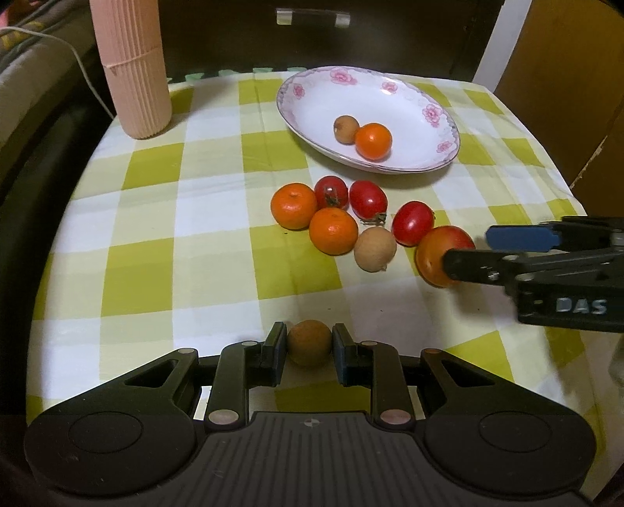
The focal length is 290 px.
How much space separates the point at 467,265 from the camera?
15.0 centimetres

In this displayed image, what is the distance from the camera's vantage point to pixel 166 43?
0.257m

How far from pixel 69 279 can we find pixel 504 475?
255 mm

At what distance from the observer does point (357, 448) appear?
0.051 meters

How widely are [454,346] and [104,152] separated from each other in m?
0.358

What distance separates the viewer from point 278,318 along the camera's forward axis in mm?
175

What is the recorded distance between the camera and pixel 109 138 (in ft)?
0.789

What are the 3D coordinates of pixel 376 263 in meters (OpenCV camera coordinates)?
(0.043, -0.001, 0.187)

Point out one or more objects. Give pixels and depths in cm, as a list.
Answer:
- flowered plate [408, 112]: 28.4 cm
- small brown round fruit [309, 342]: 14.2 cm
- ribbed pink cylinder [133, 70]: 17.2 cm
- checked tablecloth [156, 234]: 19.3 cm

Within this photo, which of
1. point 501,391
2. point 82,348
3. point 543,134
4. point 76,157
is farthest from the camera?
point 543,134

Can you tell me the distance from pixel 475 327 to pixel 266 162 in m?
0.213

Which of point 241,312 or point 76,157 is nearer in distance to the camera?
point 241,312

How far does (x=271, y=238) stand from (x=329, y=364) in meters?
0.093

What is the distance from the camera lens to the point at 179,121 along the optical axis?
259 millimetres

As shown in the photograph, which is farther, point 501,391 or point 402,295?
point 402,295

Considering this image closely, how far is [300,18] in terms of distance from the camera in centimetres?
25.6

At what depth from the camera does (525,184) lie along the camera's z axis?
26.8 centimetres

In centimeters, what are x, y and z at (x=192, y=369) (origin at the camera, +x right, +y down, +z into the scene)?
(-3.9, 3.5, 8.6)
